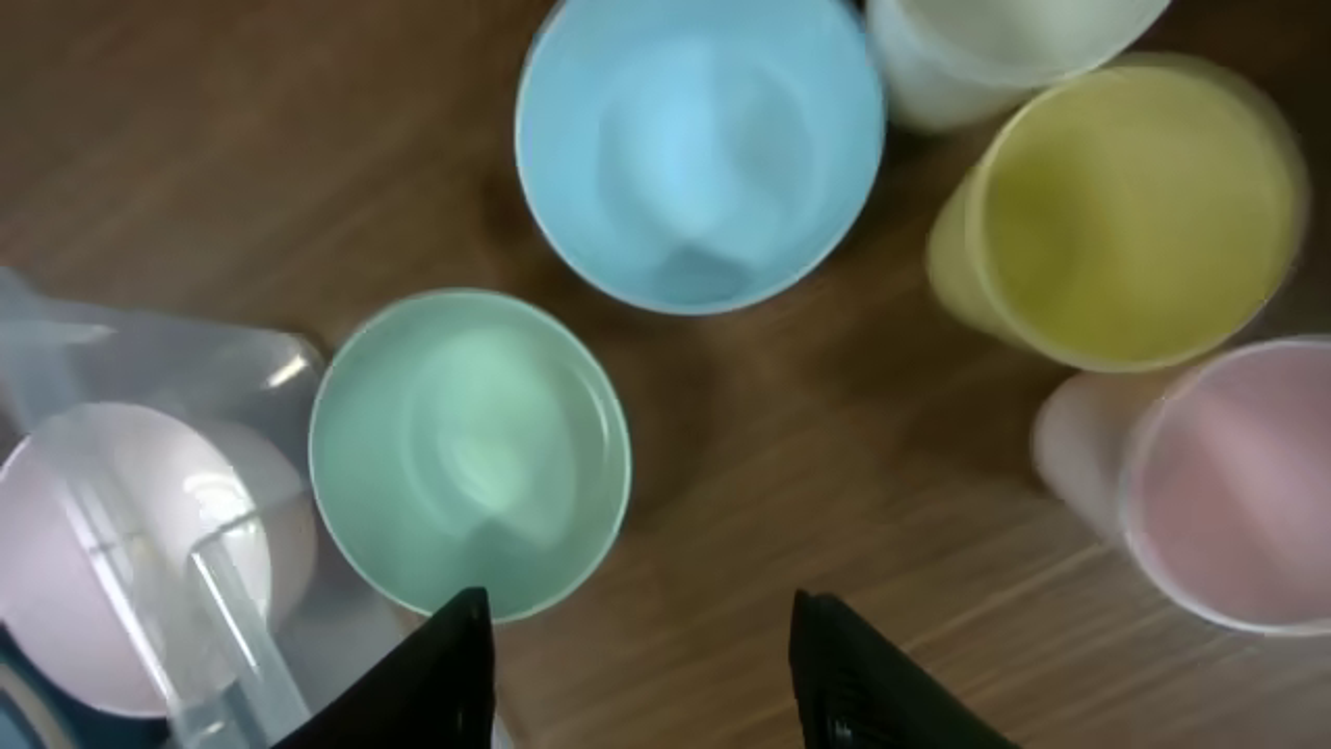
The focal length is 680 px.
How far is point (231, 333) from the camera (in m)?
0.29
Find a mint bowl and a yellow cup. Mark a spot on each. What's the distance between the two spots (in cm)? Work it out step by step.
Mint bowl: pixel (468, 458), depth ~ 28.0 cm
Yellow cup: pixel (1134, 198), depth ~ 21.4 cm
Offset across the image ~ 24.9 cm
Depth offset = 28.0 - 21.4 = 6.6 cm
Total distance = sqrt(offset across the image**2 + depth offset**2) = sqrt(24.9**2 + 6.6**2) = 25.8 cm
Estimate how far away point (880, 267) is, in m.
0.26
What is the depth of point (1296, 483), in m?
0.18
